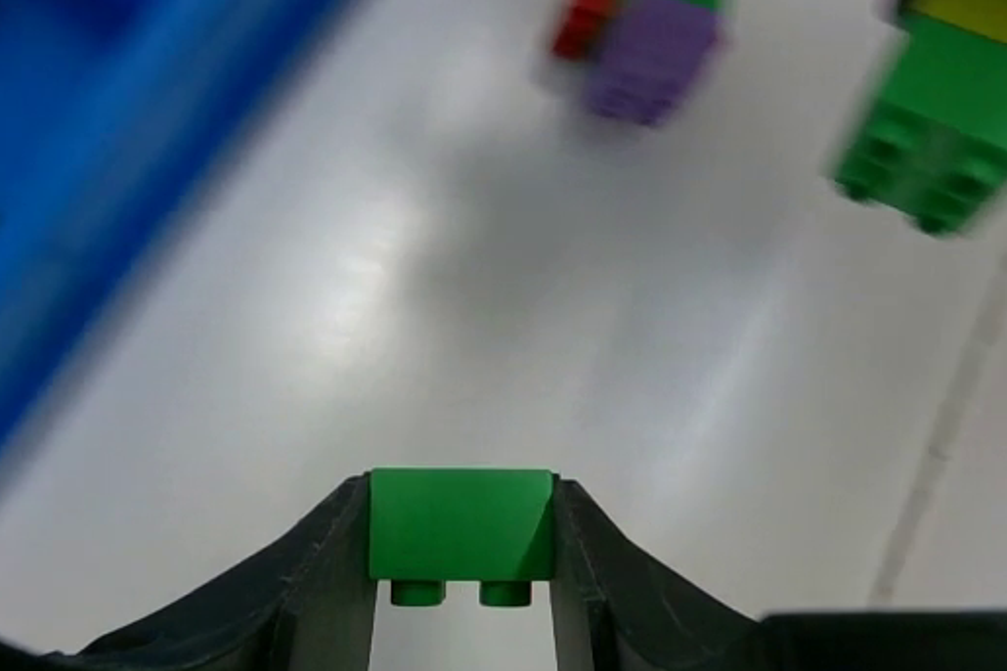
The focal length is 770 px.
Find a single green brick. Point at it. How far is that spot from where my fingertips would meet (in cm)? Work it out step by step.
Where the fingertips would meet: pixel (463, 495), depth ~ 14.9 cm
Single green brick: pixel (462, 521), depth ~ 13.3 cm
Forward = object depth - fingertip depth = 13.3 - 14.9 = -1.6 cm
Right of the fingertips ~ 0.1 cm
Down from the fingertips ~ 0.3 cm
Straight-line distance = sqrt(forward**2 + right**2 + down**2) = sqrt((-1.6)**2 + 0.1**2 + 0.3**2) = 1.6 cm
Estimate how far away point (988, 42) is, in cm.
13.5
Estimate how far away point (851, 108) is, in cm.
33.1
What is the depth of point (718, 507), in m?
0.305
